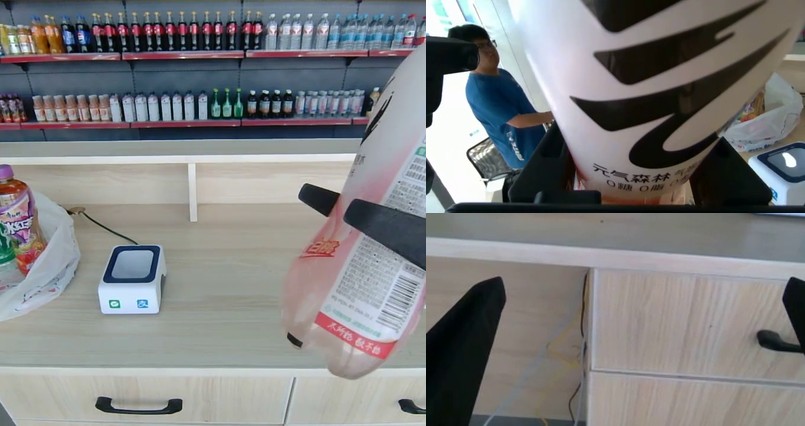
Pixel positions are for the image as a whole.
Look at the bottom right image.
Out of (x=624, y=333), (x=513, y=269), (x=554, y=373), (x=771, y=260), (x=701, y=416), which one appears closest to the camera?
(x=771, y=260)

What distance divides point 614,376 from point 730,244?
18.8 centimetres

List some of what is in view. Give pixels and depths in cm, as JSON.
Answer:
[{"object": "drawers", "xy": [733, 341], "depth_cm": 36.8}]

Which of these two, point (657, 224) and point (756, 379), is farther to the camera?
point (756, 379)

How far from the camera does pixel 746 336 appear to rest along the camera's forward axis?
14.23 inches

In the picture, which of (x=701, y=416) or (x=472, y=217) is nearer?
(x=472, y=217)

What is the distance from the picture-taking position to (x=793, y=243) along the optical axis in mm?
325

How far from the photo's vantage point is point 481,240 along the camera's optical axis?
309 mm

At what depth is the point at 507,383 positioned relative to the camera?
111.0 centimetres

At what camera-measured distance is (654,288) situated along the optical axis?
32.8 centimetres

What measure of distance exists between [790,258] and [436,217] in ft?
1.055

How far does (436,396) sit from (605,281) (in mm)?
252

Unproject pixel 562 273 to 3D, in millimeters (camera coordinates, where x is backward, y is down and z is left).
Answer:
(-846, -107, 125)

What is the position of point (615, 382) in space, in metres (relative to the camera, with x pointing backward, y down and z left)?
(-0.413, 0.072, 0.000)

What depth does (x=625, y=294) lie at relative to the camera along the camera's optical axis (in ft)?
1.092

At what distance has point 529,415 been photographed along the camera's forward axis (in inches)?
47.29

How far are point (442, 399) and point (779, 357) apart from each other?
36.4 centimetres

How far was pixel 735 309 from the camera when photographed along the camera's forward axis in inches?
13.41
